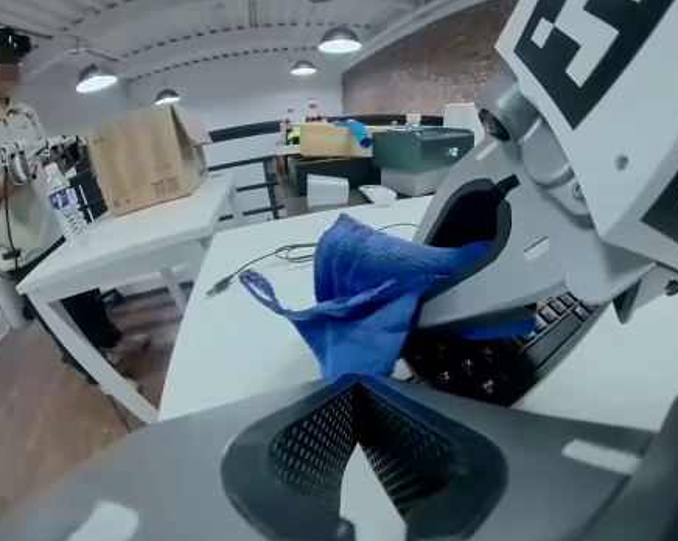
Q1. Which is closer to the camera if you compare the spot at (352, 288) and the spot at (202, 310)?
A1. The spot at (352, 288) sits closer.

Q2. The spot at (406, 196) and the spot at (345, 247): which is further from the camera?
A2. The spot at (406, 196).

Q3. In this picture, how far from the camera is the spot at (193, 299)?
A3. That's 24.5 cm.

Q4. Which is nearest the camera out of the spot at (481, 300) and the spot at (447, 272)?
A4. the spot at (481, 300)

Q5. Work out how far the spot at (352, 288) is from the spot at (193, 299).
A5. Close to 20.7 cm.

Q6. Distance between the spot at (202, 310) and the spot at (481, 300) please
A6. Approximately 24.9 cm.

